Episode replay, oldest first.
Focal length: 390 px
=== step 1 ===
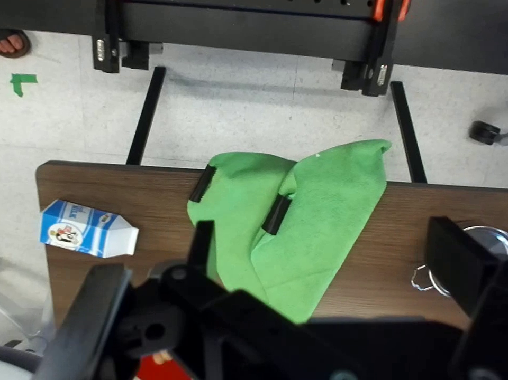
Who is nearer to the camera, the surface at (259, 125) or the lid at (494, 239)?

lid at (494, 239)

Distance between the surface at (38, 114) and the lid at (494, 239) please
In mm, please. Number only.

1235

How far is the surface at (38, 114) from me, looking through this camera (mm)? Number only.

1197

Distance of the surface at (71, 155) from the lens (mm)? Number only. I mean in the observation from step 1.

1241

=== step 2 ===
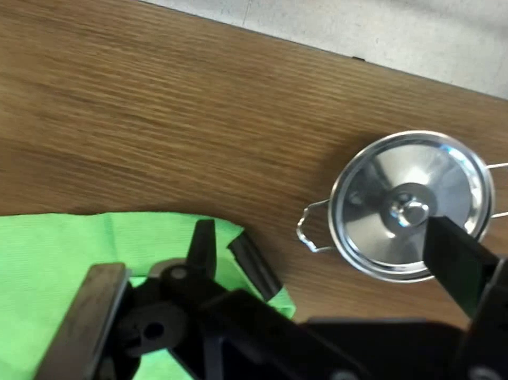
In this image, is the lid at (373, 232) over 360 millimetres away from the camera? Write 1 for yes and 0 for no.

0

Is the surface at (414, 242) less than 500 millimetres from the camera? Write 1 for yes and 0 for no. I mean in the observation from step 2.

1

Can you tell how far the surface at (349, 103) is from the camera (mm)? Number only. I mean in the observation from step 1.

1139

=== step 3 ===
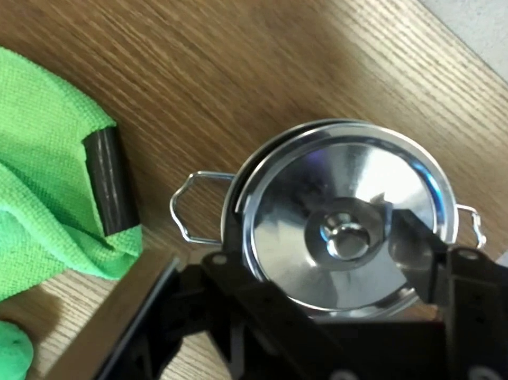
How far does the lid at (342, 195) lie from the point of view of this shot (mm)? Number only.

173

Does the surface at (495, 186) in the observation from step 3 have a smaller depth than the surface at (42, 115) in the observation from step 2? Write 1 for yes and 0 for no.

1

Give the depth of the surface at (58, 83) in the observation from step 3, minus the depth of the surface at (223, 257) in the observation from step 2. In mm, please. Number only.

-109

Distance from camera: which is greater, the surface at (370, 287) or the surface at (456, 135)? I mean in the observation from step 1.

surface at (456, 135)

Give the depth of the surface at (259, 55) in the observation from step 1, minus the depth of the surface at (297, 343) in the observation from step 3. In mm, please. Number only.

1018

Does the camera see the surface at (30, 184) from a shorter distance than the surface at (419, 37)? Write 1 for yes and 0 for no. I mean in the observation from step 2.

1

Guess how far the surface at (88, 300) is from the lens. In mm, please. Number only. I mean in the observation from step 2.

98

